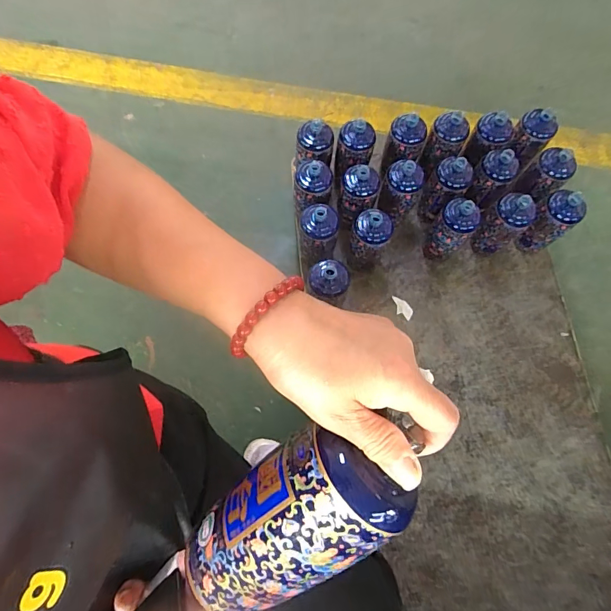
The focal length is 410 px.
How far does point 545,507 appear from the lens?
82.0cm

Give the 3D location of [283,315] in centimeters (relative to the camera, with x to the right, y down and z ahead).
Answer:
(-1.2, 0.5, 22.7)

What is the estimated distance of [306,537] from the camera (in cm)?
23.2

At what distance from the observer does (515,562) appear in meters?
0.80

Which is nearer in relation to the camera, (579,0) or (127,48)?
(127,48)

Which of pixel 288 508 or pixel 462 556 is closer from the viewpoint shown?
pixel 288 508

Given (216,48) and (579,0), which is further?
(579,0)

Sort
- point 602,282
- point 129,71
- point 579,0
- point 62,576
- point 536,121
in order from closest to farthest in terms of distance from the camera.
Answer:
point 62,576 → point 536,121 → point 602,282 → point 129,71 → point 579,0

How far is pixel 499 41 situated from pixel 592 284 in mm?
874

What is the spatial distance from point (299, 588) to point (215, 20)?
157.2 cm

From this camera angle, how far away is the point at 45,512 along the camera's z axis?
179 millimetres

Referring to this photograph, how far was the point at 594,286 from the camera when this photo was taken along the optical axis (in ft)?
3.55

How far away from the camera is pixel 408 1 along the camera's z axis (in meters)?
1.37

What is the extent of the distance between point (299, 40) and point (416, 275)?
88.7 centimetres

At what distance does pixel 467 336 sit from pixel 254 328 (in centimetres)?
80.7

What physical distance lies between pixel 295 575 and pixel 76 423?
154 millimetres

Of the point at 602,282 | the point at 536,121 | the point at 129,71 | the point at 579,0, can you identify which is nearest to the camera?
the point at 536,121

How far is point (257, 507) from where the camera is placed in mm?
251

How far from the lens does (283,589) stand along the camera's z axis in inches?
9.88

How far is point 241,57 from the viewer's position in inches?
51.74

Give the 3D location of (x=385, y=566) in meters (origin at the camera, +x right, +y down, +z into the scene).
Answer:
(0.093, 0.304, 0.477)

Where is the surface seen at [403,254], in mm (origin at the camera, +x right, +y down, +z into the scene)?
(233, -123, 974)

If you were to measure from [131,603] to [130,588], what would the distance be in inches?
0.47
